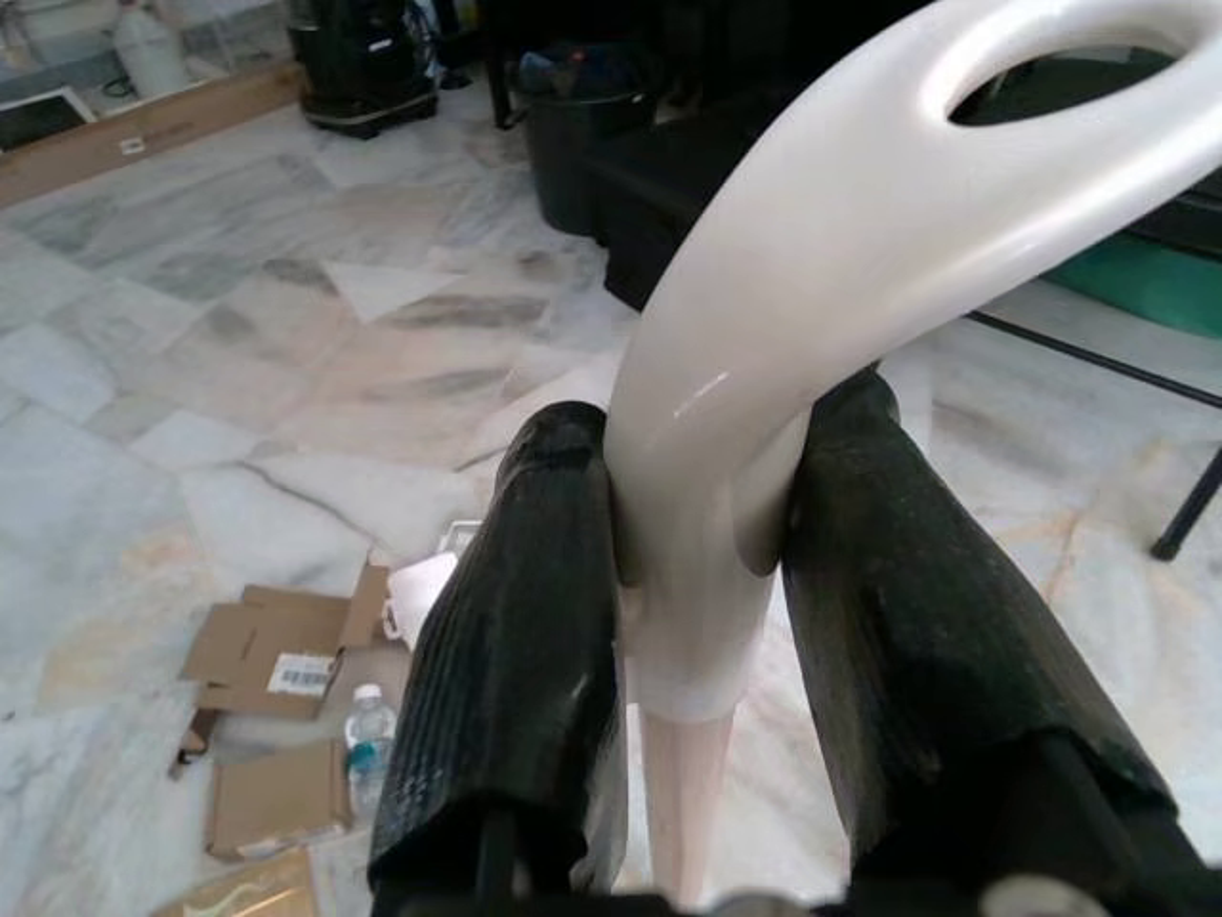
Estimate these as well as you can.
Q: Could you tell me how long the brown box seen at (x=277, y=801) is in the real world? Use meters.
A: 0.127 m
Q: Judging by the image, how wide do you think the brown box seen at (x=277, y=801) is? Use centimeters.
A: 9.0 cm
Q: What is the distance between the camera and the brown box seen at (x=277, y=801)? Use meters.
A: 0.730 m
